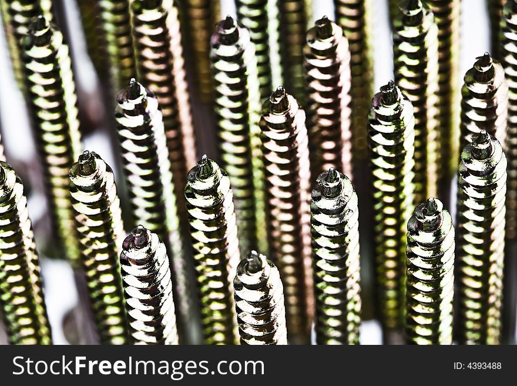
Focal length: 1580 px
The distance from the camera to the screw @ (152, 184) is 0.16 metres.
